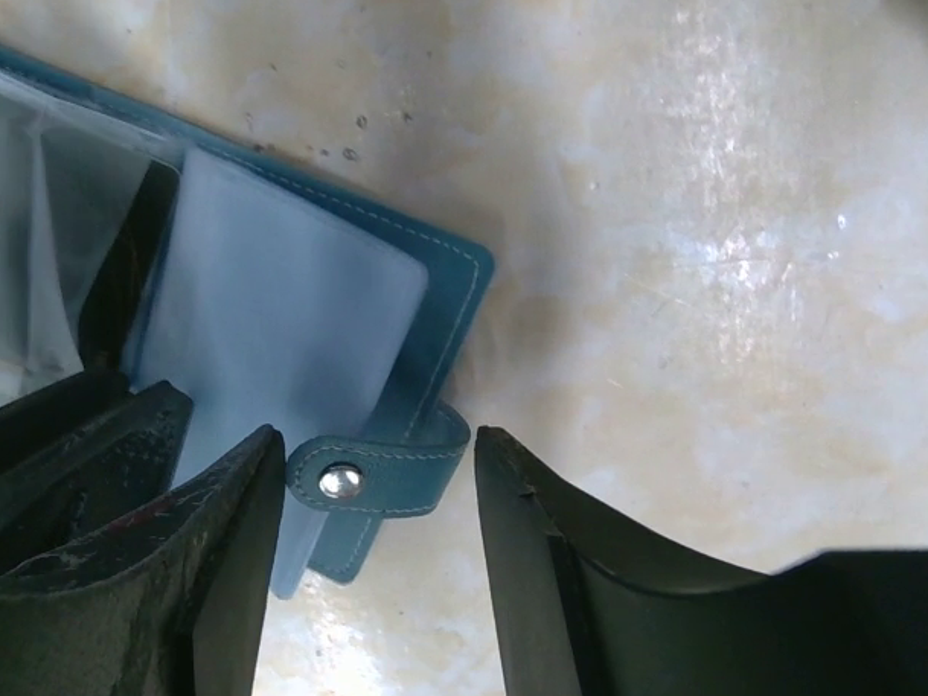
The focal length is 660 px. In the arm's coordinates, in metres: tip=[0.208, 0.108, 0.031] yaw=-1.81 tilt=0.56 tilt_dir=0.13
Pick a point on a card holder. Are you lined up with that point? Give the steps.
Card holder: pixel (387, 436)
Where the gripper would land: (382, 436)
Offset right in the picture: about -0.001 m
Offset up in the picture: about -0.005 m
Picture right, in the arm's axes = (cos(yaw), sin(yaw)) = (cos(-1.81), sin(-1.81)) = (-0.237, -0.972)
Picture up, in the arm's axes = (-sin(yaw), cos(yaw)) = (0.972, -0.237)
Move = offset right * picture right + offset up * picture up = -0.001 * (-0.237, -0.972) + (-0.005) * (0.972, -0.237) = (-0.005, 0.002) m
New position = tip + move = (0.208, 0.108) + (-0.005, 0.002) = (0.203, 0.110) m
Length of the move = sqrt((-0.005)^2 + 0.002^2) = 0.005 m
Lined up (within 0.02 m)? 0.005 < 0.02, so yes
